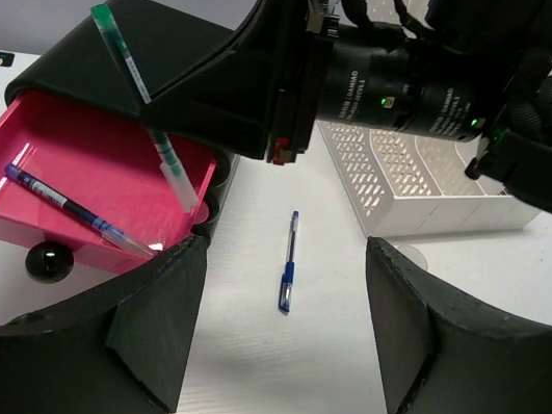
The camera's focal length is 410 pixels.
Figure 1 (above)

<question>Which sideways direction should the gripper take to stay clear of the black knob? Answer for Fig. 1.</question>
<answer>Right.</answer>
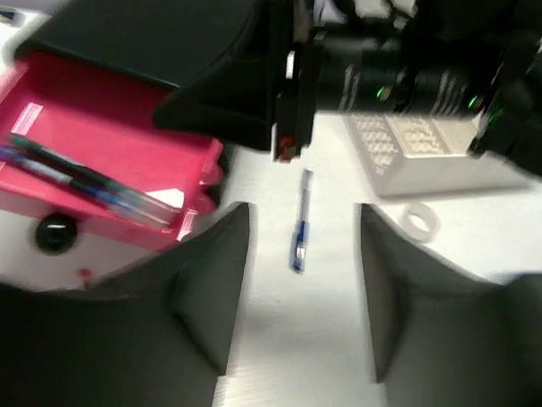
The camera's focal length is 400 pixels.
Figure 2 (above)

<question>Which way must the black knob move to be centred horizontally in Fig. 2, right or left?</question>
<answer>Right.</answer>
